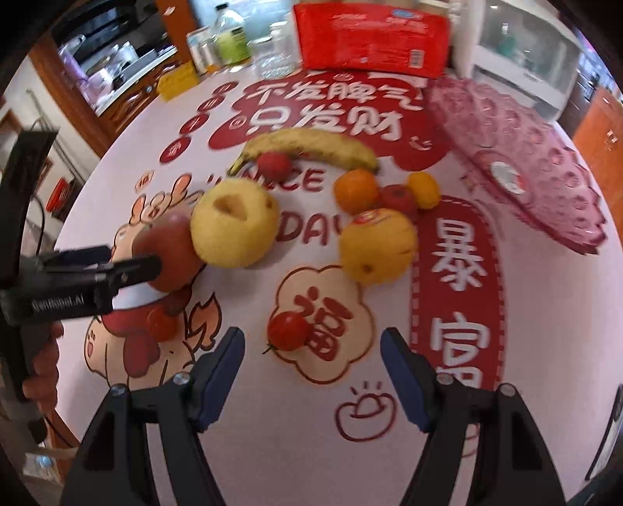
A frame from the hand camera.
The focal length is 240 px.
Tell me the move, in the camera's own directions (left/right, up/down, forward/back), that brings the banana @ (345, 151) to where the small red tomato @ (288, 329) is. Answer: 0.047 meters left, 0.150 meters down and 0.048 meters back.
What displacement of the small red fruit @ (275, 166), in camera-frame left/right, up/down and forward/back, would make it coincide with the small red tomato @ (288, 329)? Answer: 0.019 meters right, 0.138 meters down and 0.053 meters back.
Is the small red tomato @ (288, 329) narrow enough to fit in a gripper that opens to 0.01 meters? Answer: No.
